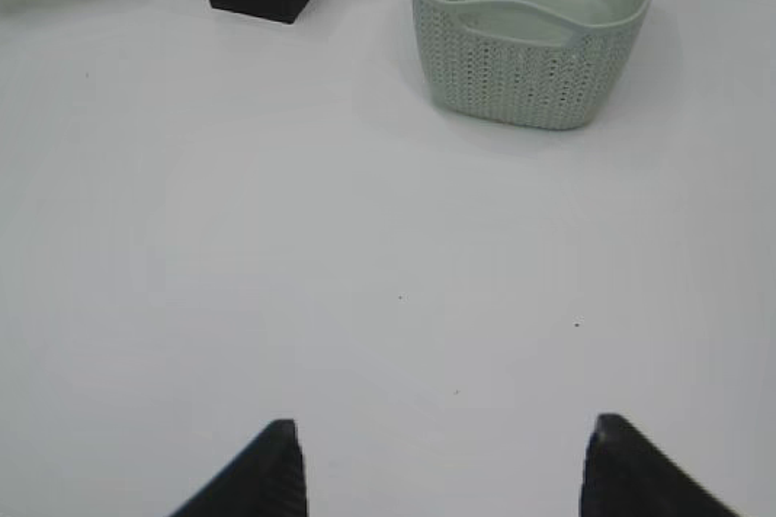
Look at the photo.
Q1. For alignment with the basket seen at (532,47), what lateral step should the arm take?
[A] left: 62 millimetres
[B] right: 62 millimetres
A1. B

Q2. Give me the depth of the basket seen at (532,47).
[A] 890 millimetres
[B] 431 millimetres
A2. B

